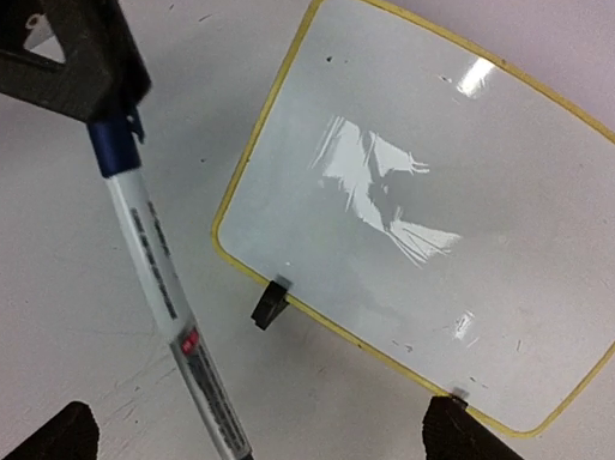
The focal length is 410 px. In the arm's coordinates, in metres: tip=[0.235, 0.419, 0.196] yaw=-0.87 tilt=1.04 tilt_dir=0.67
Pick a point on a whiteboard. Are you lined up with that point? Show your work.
Whiteboard: pixel (444, 210)
Spot straight below the gripper: (250, 445)
Offset right in the picture ≈ 0.116 m
Offset up in the picture ≈ 0.126 m
Picture right, in the arm's axes = (cos(yaw), sin(yaw)) = (cos(-0.87), sin(-0.87)) = (0.645, -0.764)
Picture up, in the arm's axes = (-sin(yaw), cos(yaw)) = (0.764, 0.645)
Move = offset right × picture right + offset up × picture up = 0.116 × (0.645, -0.764) + 0.126 × (0.764, 0.645) = (0.171, -0.007) m
New position = tip + move = (0.235, 0.419) + (0.171, -0.007) = (0.406, 0.412) m
Distance to move = √(0.171² + (-0.007)²) = 0.171 m
Lined up (within 0.02 m)? 0.171 ≥ 0.02, so no
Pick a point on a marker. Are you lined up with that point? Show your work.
Marker: pixel (110, 135)
Spot straight below the gripper: (250, 445)
Offset right in the picture ≈ -0.041 m
Offset up in the picture ≈ 0.063 m
Picture right, in the arm's axes = (cos(yaw), sin(yaw)) = (cos(-0.87), sin(-0.87)) = (0.645, -0.764)
Picture up, in the arm's axes = (-sin(yaw), cos(yaw)) = (0.764, 0.645)
Move = offset right × picture right + offset up × picture up = -0.041 × (0.645, -0.764) + 0.063 × (0.764, 0.645) = (0.022, 0.072) m
New position = tip + move = (0.235, 0.419) + (0.022, 0.072) = (0.257, 0.491) m
Distance to move = √(0.022² + 0.072²) = 0.075 m
Lined up (within 0.02 m)? 0.075 ≥ 0.02, so no
